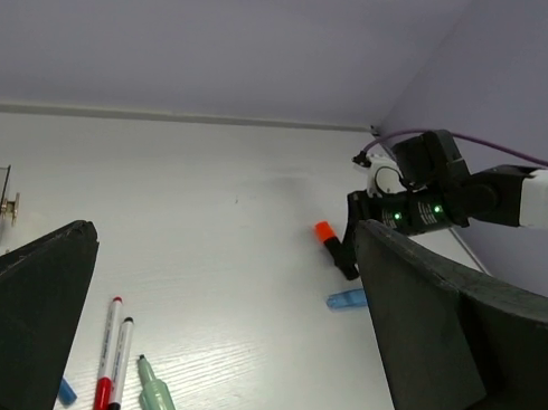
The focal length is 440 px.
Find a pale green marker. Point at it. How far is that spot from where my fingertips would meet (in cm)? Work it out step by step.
Where the fingertips would meet: at (224, 228), depth ≈ 14.9 cm
Pale green marker: at (157, 402), depth ≈ 43.2 cm
Ahead = object depth − fingertip depth = 43.2 − 14.9 = 28.3 cm
Right of the fingertips ≈ -7.8 cm
Down from the fingertips ≈ 20.5 cm
Distance = √(ahead² + right² + down²) = √(28.3² + (-7.8)² + 20.5²) = 35.8 cm
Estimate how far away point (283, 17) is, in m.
0.764
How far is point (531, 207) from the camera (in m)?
0.443
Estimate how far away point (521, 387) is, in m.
0.062
